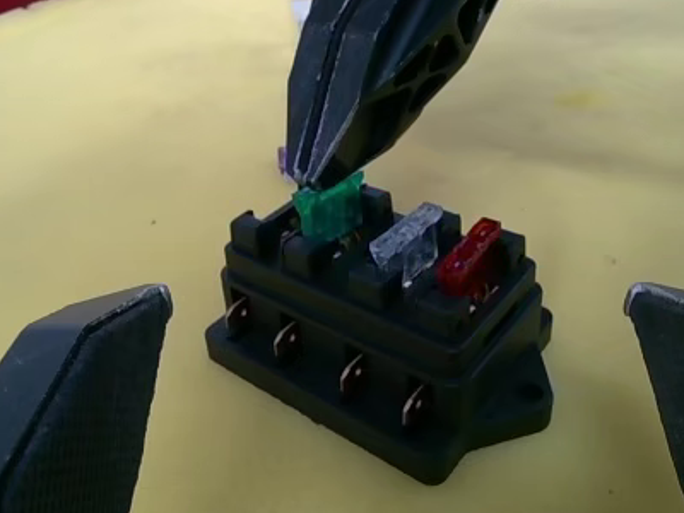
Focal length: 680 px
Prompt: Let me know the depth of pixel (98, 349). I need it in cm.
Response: 7.5 cm

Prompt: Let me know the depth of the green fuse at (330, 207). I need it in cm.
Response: 14.1 cm

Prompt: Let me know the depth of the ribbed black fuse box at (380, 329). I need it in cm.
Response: 13.0 cm

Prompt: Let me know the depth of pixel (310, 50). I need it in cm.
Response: 13.8 cm

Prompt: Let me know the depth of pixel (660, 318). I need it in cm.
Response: 9.6 cm

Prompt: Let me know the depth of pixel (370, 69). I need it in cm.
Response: 12.8 cm

